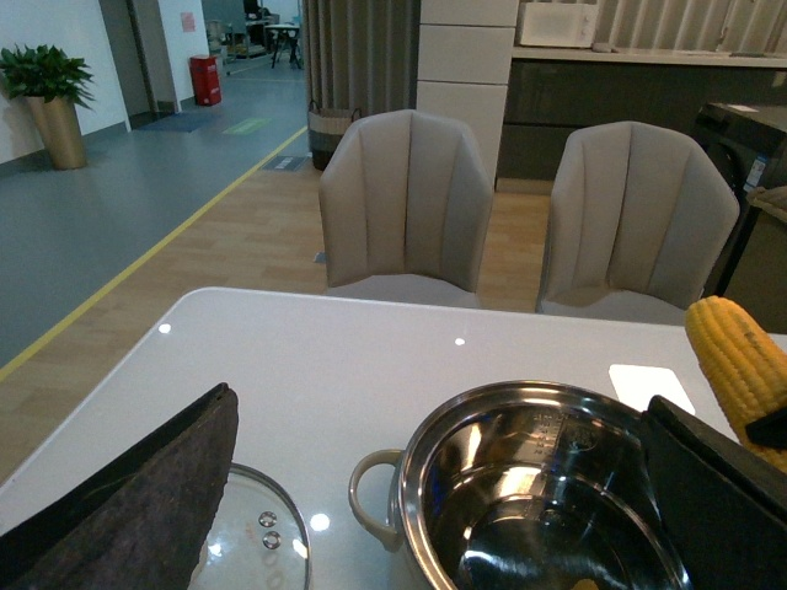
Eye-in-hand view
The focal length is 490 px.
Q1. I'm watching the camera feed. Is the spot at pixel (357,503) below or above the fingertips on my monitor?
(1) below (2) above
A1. 1

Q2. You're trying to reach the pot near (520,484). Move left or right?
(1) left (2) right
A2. 2

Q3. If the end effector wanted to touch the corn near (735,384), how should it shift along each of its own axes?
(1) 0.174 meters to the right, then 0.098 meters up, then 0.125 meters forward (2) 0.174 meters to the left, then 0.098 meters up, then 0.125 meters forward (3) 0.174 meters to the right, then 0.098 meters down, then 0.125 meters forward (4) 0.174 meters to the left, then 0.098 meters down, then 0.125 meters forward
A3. 3

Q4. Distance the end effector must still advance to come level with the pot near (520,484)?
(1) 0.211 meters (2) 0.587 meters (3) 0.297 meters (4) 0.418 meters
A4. 1

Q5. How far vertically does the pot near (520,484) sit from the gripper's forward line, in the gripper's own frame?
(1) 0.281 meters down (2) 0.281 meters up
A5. 1

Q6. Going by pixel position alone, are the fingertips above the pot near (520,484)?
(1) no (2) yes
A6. 2

